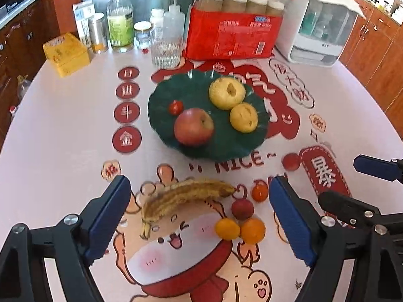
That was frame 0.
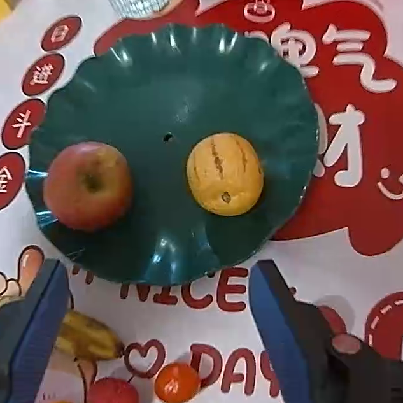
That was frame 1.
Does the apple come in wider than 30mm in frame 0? Yes.
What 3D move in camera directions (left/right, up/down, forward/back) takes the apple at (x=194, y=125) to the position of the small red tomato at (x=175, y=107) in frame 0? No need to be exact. Left: 37mm, then up: 31mm, then forward: 66mm.
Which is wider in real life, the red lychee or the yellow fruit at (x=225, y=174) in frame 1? The yellow fruit.
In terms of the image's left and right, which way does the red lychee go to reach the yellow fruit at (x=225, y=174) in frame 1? Right.
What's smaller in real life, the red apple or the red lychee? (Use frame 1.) The red lychee.
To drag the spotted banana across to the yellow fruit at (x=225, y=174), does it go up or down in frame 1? Up.
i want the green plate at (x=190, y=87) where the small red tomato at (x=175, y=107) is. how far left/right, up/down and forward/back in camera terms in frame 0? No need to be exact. Left: 26mm, then down: 51mm, then back: 61mm.
